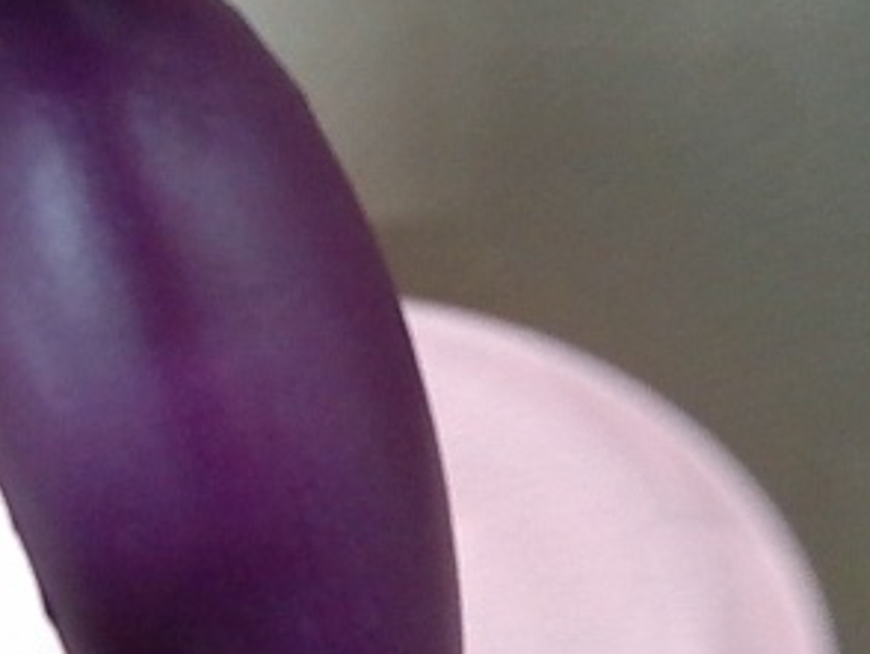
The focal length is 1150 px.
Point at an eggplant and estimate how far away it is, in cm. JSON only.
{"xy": [173, 327], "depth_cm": 8.7}
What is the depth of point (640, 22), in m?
0.187
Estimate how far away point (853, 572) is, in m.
0.229
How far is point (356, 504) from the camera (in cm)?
9.9
